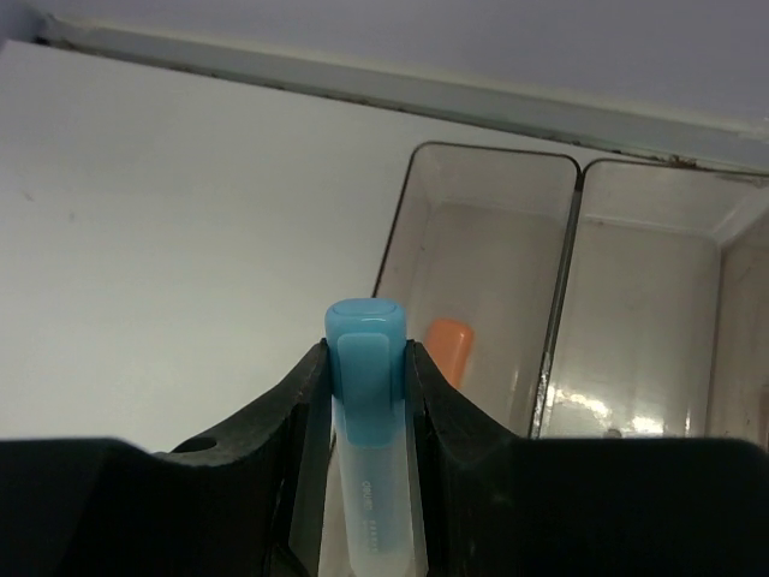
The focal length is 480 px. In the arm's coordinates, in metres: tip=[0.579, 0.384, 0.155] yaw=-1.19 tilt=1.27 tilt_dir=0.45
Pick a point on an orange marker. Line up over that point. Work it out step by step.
Orange marker: at (449, 337)
Going straight down, the gripper lands at: (370, 353)
Gap right in the picture ≈ 0.017 m
Gap up in the picture ≈ 0.031 m
Picture right, in the arm's axes = (cos(yaw), sin(yaw)) = (cos(-1.19), sin(-1.19)) = (0.372, -0.928)
Picture up, in the arm's axes = (-sin(yaw), cos(yaw)) = (0.928, 0.372)
Move = gap right * picture right + gap up * picture up = 0.017 * (0.372, -0.928) + 0.031 * (0.928, 0.372) = (0.035, -0.004) m
Goal = tip + move = (0.579, 0.384) + (0.035, -0.004) = (0.614, 0.380) m
Length of the move = sqrt(0.035^2 + (-0.004)^2) = 0.035 m
Lined up to begin with (within 0.02 m)? 0.035 >= 0.02, so no
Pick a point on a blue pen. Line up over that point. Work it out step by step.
Blue pen: at (364, 327)
Going straight down, the gripper lands at: (370, 353)
Gap right in the picture ≈ 0.004 m
Gap up in the picture ≈ 0.002 m
Picture right, in the arm's axes = (cos(yaw), sin(yaw)) = (cos(-1.19), sin(-1.19)) = (0.372, -0.928)
Picture up, in the arm's axes = (-sin(yaw), cos(yaw)) = (0.928, 0.372)
Move = gap right * picture right + gap up * picture up = 0.004 * (0.372, -0.928) + 0.002 * (0.928, 0.372) = (0.003, -0.003) m
Goal = tip + move = (0.579, 0.384) + (0.003, -0.003) = (0.582, 0.381) m
Length of the move = sqrt(0.003^2 + (-0.003)^2) = 0.004 m
Lined up to begin with (within 0.02 m)? 0.004 < 0.02, so yes
